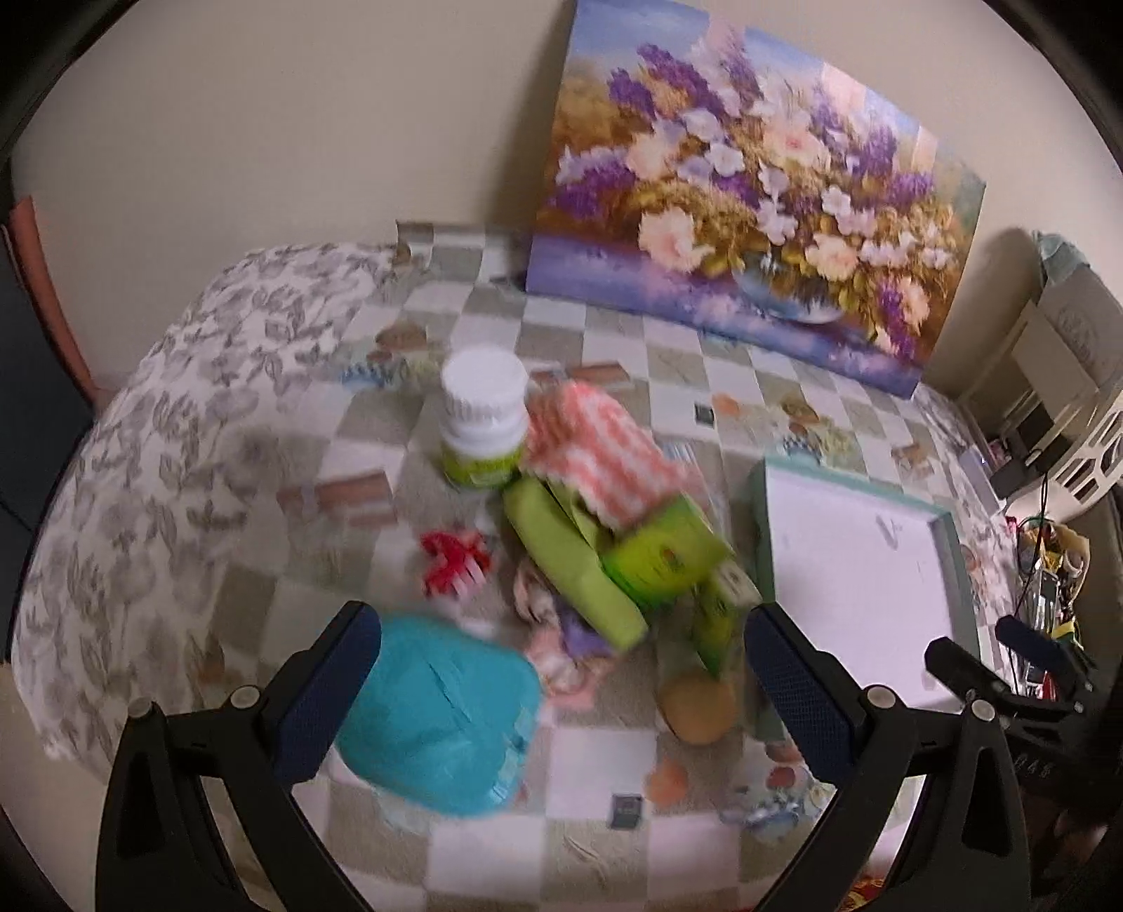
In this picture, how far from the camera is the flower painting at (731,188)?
36.5 cm

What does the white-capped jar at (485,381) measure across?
5.3 cm

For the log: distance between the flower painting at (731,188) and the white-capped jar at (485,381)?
37.3 cm

